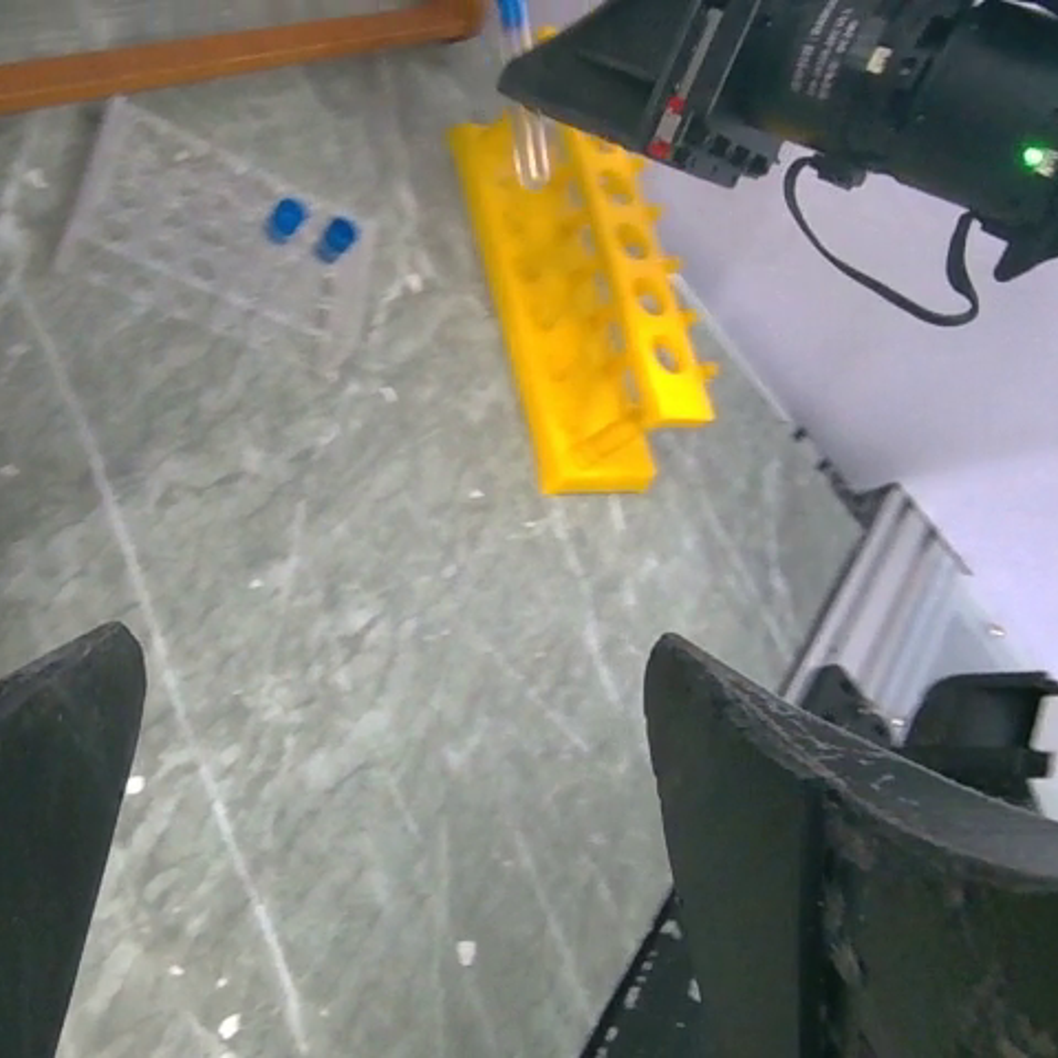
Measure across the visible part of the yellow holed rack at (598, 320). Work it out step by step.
Real size: about 10.0 cm
Edges: (500, 321), (671, 277)
Apparent size = sqrt((671 - 500)^2 + (321 - 277)^2) = 177 px
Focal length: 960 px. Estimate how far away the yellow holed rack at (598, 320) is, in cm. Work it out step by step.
Distance = focal length * real size / apparent size = 960 * 10.0 / 177 = 54.2 cm
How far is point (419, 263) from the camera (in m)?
0.53
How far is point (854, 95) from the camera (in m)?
0.30
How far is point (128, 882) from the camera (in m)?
0.35
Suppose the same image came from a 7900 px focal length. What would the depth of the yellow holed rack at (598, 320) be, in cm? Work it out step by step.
Distance = focal length * real size / apparent size = 7900 * 10.0 / 177 = 446.3 cm
